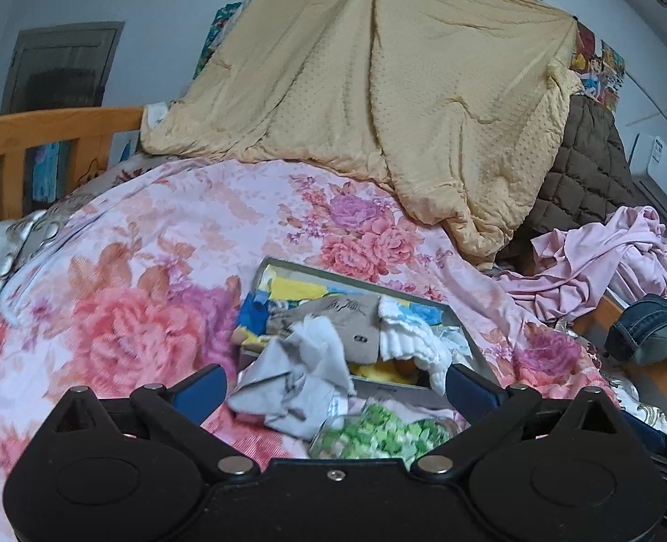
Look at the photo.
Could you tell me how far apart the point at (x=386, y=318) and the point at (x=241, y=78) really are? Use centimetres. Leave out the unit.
98.3

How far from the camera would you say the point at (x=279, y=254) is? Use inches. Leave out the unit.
24.2

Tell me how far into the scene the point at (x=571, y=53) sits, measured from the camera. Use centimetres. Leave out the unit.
95.0

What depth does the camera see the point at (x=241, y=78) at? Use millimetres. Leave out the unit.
972

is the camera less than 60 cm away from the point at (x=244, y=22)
No.

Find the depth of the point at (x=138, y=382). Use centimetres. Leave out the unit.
24.2

